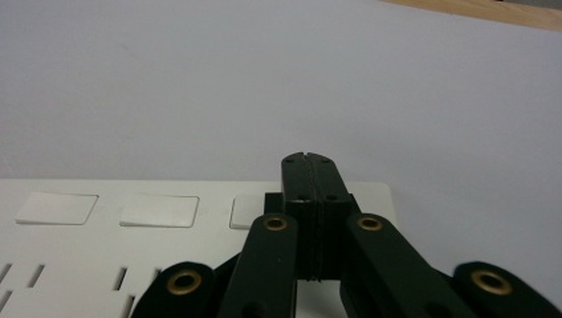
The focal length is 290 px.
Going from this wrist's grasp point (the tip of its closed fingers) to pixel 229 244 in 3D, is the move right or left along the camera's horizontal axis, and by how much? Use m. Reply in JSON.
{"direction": "left", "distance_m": 0.027}

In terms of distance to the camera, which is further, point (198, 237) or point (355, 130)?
point (355, 130)

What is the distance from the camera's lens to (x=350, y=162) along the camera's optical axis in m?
0.15

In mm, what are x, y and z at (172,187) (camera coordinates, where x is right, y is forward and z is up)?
(-46, 122, -12)

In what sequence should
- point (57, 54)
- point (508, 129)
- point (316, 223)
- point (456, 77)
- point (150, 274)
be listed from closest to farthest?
point (316, 223) < point (150, 274) < point (508, 129) < point (456, 77) < point (57, 54)

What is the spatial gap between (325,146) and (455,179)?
6.8 cm

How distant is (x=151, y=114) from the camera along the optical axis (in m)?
0.19

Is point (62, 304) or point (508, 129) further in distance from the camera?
point (508, 129)

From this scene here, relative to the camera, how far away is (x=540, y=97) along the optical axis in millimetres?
178

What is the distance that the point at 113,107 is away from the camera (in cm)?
19.6

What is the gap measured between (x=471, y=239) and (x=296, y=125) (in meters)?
0.10

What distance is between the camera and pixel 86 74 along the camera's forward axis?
22.5cm

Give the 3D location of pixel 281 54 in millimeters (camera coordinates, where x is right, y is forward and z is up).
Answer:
(1, 226, 82)

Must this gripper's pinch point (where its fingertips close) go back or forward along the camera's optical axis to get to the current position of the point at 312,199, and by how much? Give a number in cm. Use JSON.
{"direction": "back", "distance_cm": 3.5}

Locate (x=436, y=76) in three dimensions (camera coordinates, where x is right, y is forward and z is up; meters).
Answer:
(0.108, 0.198, 0.057)

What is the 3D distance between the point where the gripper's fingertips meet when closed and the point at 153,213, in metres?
0.06

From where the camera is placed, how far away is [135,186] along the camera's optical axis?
12.3 centimetres

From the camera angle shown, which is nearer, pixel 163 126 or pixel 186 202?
pixel 186 202

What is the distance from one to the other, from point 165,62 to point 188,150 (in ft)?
0.34

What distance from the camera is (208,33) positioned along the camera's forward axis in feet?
0.84

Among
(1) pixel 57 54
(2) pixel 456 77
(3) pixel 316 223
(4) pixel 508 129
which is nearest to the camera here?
(3) pixel 316 223

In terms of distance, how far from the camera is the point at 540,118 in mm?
167

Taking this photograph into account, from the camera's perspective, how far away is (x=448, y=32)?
0.23m

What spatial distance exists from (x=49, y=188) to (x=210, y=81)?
12.0cm

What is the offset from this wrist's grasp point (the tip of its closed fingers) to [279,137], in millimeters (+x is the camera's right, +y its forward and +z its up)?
(-10, 57, 19)

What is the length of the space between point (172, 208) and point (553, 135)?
20.1 cm

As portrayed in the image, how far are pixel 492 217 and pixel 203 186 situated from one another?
0.13 m
